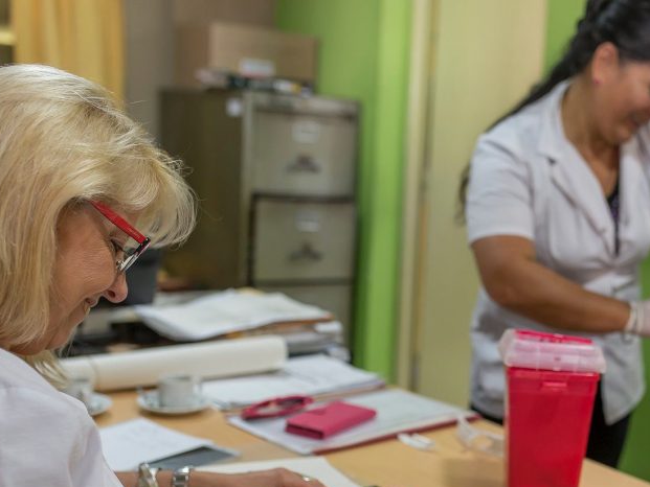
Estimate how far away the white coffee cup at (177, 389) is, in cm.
186.4
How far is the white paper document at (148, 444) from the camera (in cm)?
166.2
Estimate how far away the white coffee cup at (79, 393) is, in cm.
180.7
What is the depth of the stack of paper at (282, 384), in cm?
209.7
